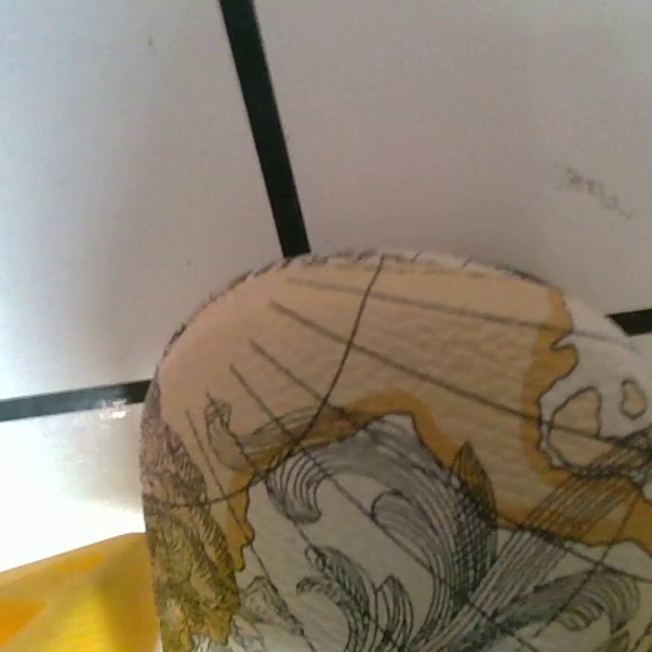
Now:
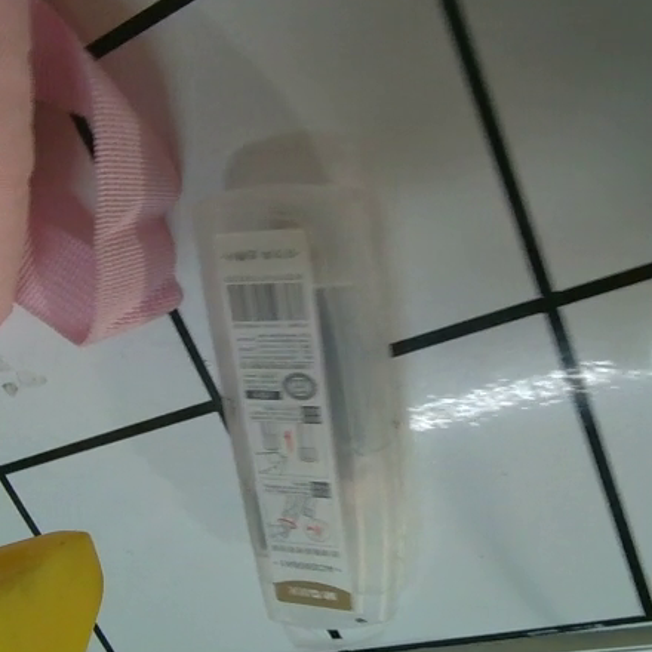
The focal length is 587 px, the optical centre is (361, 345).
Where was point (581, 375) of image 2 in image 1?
out of view
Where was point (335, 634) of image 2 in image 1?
out of view
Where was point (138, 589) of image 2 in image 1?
out of view
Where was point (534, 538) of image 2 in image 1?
out of view
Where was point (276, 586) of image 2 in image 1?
out of view
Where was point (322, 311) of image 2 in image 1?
out of view
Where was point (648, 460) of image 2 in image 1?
out of view
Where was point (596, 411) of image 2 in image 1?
out of view
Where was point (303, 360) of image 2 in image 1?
out of view
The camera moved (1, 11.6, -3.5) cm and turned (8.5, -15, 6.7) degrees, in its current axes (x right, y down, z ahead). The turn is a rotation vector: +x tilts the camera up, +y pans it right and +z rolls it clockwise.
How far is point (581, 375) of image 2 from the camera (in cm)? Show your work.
Match in image 1: out of view, so can't triangulate
Estimated depth: about 14.7 cm
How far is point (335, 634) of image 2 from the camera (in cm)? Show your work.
Match in image 1: out of view, so can't triangulate
Estimated depth: about 19.9 cm
